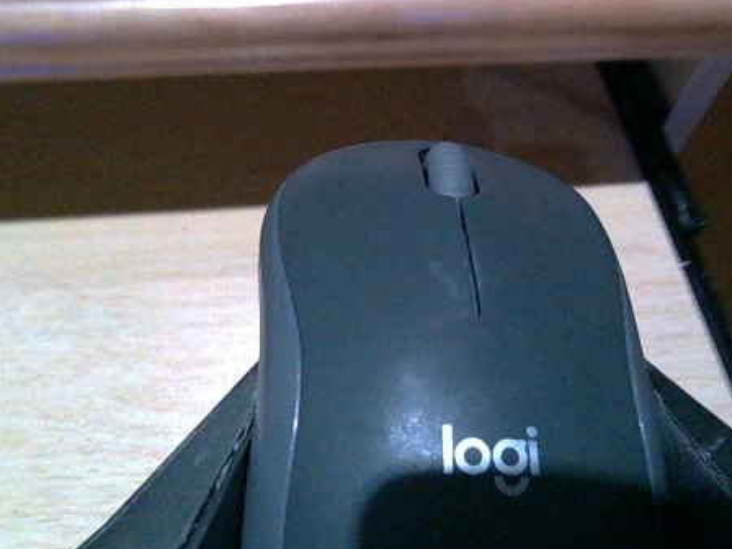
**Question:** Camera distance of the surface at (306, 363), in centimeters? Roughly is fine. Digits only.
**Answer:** 8

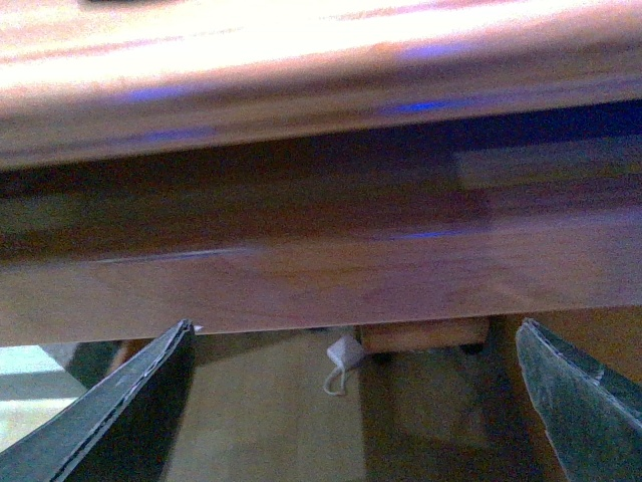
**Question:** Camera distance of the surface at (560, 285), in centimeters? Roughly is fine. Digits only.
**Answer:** 13

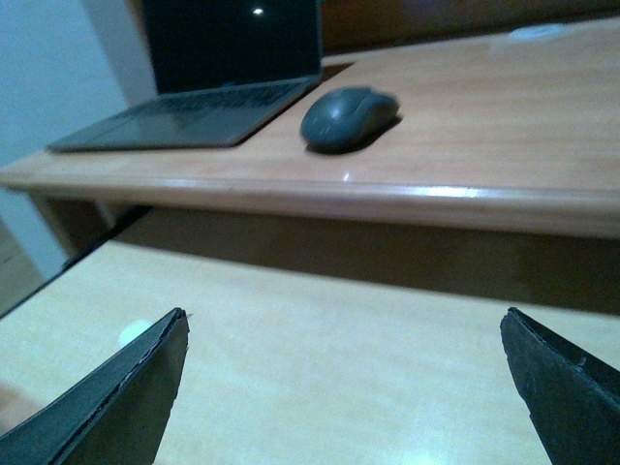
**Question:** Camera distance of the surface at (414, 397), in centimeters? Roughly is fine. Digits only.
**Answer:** 22

